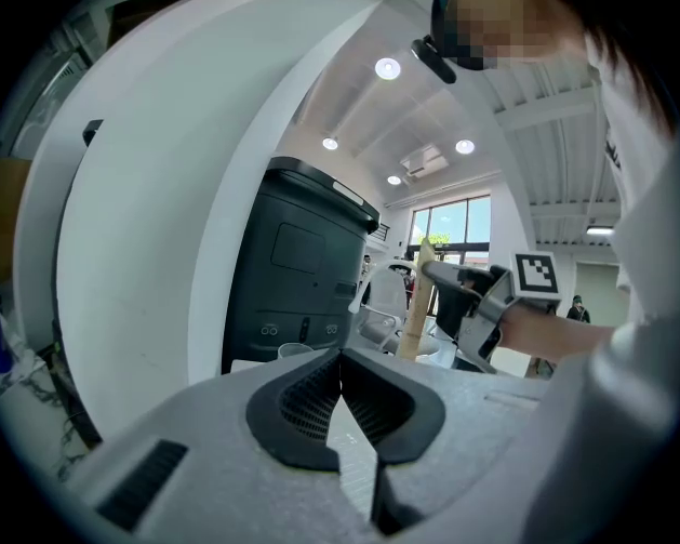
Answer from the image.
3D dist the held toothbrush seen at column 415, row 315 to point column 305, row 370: 0.203 m
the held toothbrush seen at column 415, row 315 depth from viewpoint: 0.230 m
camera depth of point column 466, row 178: 3.766 m
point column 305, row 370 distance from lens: 0.077 m
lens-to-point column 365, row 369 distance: 0.080 m
